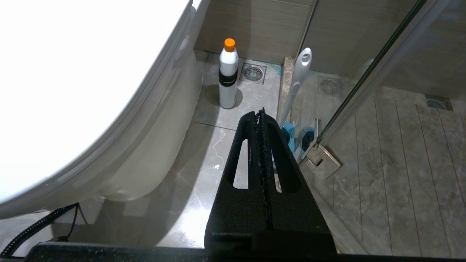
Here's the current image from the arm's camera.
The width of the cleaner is 6 centimeters.
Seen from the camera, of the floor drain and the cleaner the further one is the floor drain.
